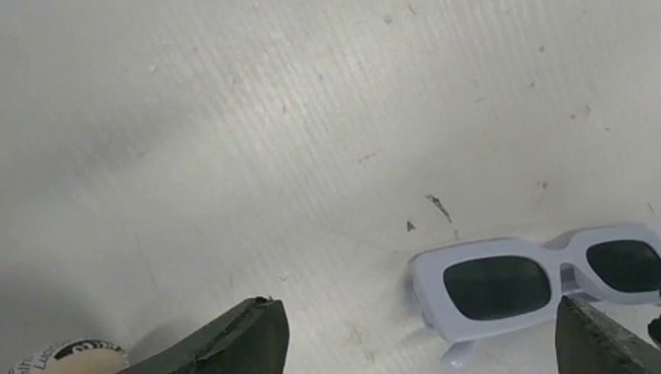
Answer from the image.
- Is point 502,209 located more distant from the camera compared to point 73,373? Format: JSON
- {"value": true}
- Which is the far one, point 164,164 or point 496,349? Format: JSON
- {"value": "point 496,349"}
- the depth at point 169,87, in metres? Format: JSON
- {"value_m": 0.242}
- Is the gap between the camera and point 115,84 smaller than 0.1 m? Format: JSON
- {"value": false}
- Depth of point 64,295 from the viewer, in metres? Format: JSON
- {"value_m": 0.242}
